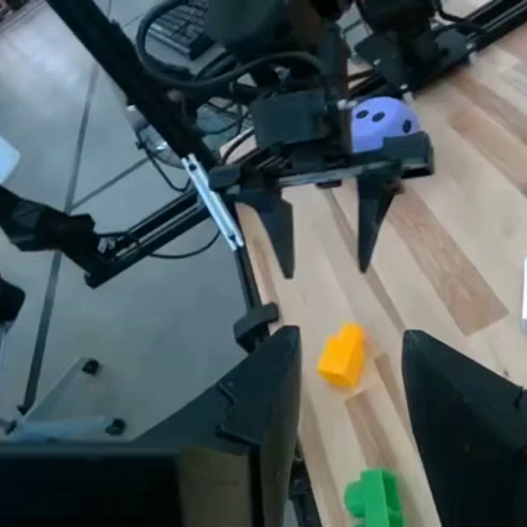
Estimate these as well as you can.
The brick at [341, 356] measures 0.042 m across.
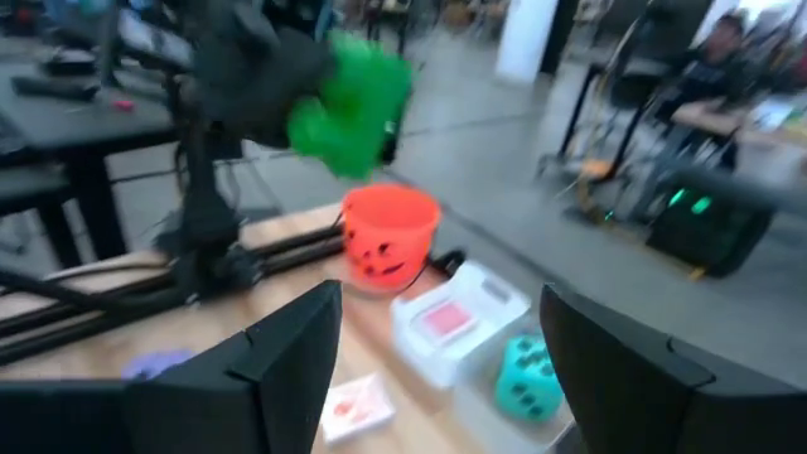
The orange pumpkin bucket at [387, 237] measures 0.161 m across.
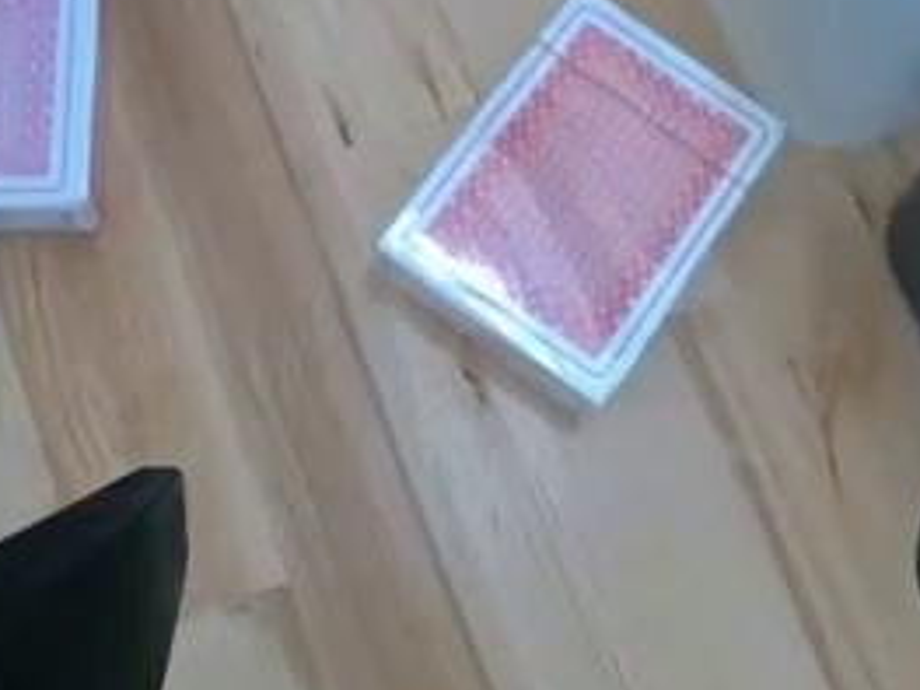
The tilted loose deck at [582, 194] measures 0.067 m across.
